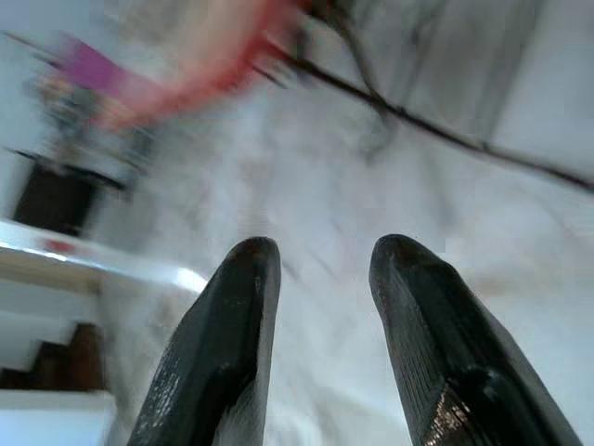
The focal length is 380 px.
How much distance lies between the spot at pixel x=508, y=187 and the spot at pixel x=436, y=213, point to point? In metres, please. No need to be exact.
0.16 m
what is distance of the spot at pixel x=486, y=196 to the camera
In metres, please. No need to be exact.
0.84 m
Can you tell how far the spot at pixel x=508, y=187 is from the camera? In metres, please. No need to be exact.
0.82 m
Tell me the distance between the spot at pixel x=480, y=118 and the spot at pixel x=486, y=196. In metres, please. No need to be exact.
0.21 m
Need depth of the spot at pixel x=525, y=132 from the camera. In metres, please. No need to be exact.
0.83 m
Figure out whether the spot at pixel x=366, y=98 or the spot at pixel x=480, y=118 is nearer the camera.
the spot at pixel x=366, y=98
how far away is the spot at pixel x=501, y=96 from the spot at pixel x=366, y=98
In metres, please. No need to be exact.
0.40 m
